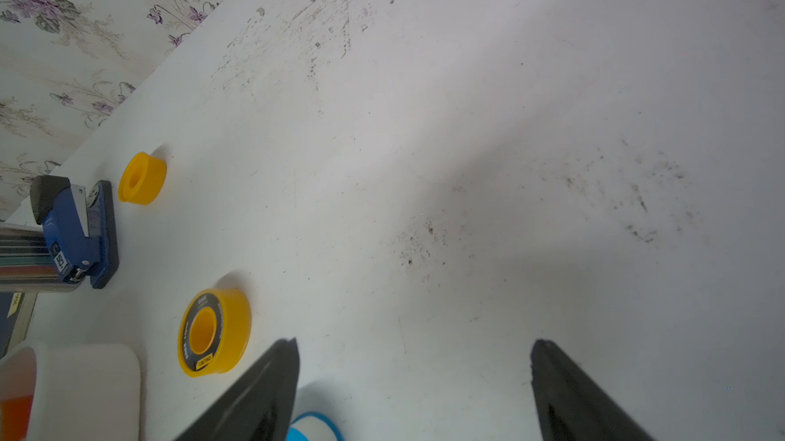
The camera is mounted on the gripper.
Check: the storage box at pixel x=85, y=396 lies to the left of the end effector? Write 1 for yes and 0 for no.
1

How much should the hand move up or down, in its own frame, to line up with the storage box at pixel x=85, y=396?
down by 13.5 centimetres

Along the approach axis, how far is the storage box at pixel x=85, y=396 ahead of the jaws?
6.5 centimetres

